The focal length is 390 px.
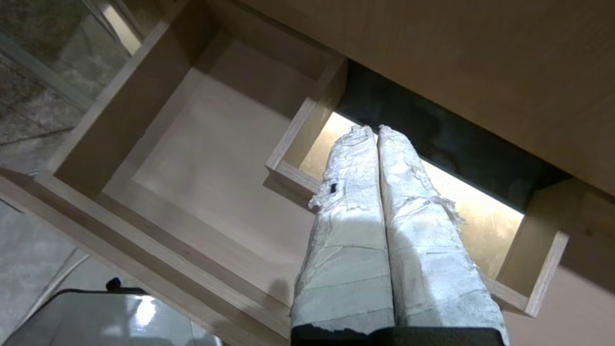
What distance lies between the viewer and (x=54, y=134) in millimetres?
977

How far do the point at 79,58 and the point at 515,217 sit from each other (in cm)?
106.6

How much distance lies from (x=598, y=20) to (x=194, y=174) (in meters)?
0.590

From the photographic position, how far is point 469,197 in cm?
68.1

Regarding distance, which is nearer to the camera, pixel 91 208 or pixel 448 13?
pixel 448 13

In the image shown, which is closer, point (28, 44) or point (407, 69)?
point (407, 69)

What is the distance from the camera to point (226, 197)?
2.211 ft

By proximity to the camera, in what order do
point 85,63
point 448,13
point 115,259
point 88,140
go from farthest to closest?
1. point 85,63
2. point 88,140
3. point 115,259
4. point 448,13

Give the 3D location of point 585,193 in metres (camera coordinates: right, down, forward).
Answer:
(0.388, 0.029, 0.521)

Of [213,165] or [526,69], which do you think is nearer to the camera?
[526,69]

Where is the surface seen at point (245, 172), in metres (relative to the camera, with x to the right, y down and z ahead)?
(-0.105, -0.001, 0.683)

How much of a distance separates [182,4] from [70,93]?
0.538 meters

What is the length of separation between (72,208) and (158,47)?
266 millimetres

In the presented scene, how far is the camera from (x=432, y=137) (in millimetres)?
714

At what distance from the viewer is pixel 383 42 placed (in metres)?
0.456

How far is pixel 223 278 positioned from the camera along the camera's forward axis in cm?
59.3

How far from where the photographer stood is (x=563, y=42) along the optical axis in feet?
1.027

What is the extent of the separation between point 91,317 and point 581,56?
28.82 inches

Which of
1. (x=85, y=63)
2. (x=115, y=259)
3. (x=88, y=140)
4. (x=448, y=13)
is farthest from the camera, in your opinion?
(x=85, y=63)

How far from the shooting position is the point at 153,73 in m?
0.650

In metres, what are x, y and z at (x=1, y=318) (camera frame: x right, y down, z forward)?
(-0.633, 0.302, 0.883)

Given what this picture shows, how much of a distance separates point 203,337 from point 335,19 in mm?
505

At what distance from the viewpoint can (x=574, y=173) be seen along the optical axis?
0.479 metres
